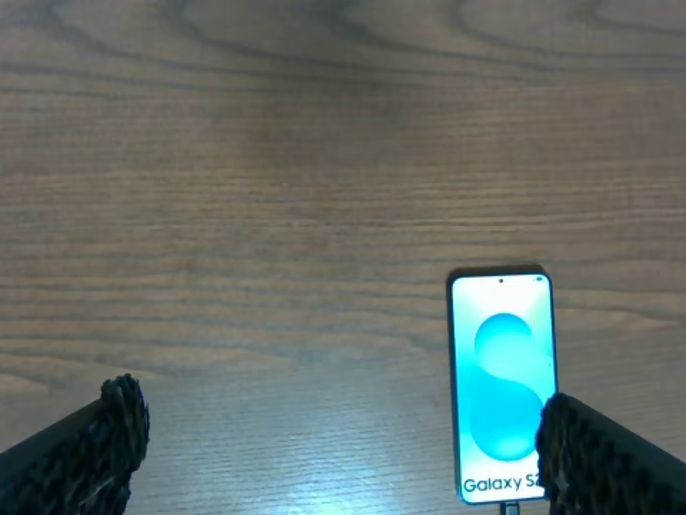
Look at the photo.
Would you need to slide right to line up with the phone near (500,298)?

Yes

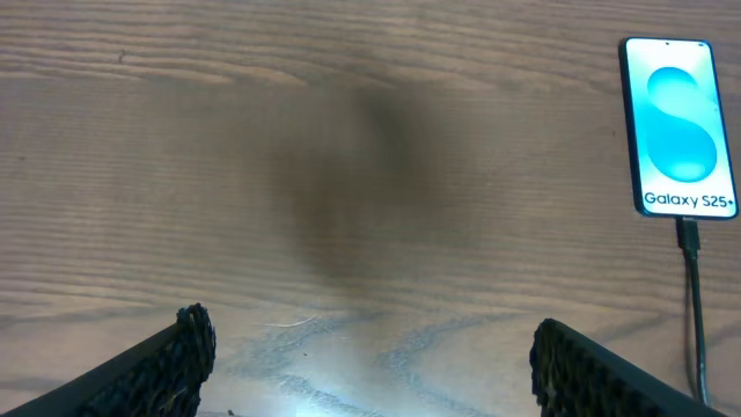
Would you need to slide right to line up with the phone?

Yes

